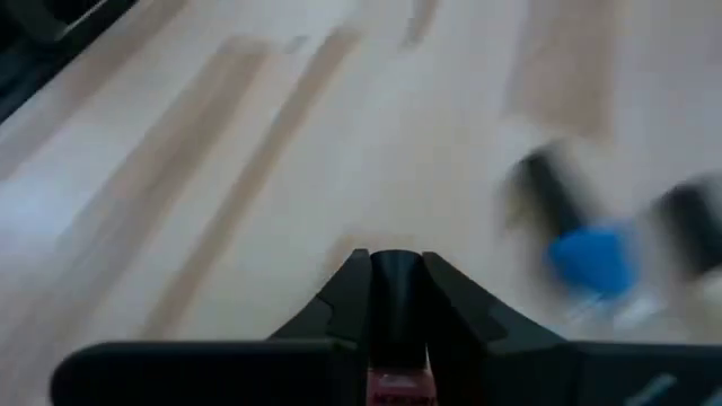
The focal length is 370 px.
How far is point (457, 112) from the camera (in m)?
0.16
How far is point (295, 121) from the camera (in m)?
0.15
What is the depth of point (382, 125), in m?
0.16
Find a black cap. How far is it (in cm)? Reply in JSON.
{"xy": [397, 291], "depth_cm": 9.1}
